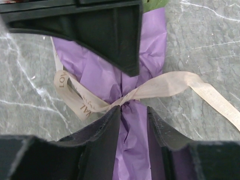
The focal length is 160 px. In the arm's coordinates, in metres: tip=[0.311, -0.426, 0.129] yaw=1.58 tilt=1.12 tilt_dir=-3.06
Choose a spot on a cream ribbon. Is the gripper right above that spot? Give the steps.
Cream ribbon: at (161, 85)
Spot straight below the gripper: (141, 115)
Error right in the image ≈ 0.025 m
Error up in the image ≈ 0.033 m
Image right, in the arm's axes = (cos(yaw), sin(yaw)) = (cos(1.58), sin(1.58)) = (-0.009, 1.000)
Image up, in the arm's axes = (-sin(yaw), cos(yaw)) = (-1.000, -0.009)
Move = error right · image right + error up · image up = 0.025 · (-0.009, 1.000) + 0.033 · (-1.000, -0.009) = (-0.033, 0.025) m
New position = tip + move = (0.311, -0.426) + (-0.033, 0.025) = (0.278, -0.401) m
Length of the move = √((-0.033)² + 0.025²) = 0.041 m
Lined up (within 0.02 m)? 0.041 ≥ 0.02, so no
